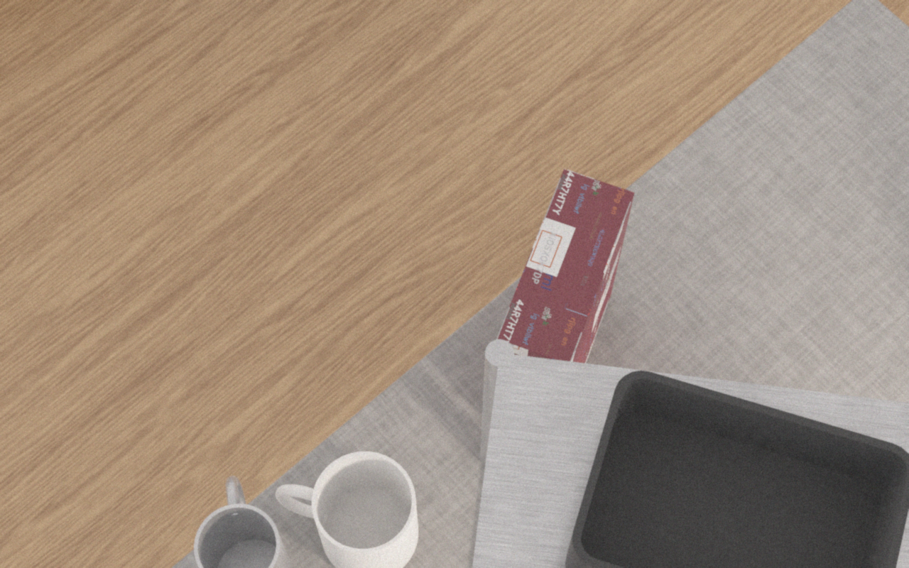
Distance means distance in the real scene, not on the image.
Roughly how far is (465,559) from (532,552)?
27.7 centimetres

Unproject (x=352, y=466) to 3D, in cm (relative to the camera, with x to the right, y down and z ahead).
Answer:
(-8.5, 15.2, 136.9)

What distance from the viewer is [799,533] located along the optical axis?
1.148m

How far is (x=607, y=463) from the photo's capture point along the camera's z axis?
1167 mm

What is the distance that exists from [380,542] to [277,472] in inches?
34.95

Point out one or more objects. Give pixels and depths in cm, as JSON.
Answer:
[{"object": "box", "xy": [569, 271], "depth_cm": 127.9}]

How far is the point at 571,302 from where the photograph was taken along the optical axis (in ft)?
4.163

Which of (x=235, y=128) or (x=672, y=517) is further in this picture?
(x=235, y=128)

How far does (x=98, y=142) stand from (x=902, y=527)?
5.495 feet

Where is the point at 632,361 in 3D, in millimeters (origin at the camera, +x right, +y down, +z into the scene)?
(161, 70, 1484)

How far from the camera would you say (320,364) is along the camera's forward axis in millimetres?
2345

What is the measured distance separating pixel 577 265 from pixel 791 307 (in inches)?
12.23

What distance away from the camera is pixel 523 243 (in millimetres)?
2417

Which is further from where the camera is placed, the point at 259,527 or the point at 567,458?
the point at 259,527

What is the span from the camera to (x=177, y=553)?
7.352 ft

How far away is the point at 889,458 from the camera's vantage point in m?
1.109

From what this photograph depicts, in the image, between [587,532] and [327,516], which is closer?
[587,532]

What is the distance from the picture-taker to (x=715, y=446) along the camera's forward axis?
117.2 cm
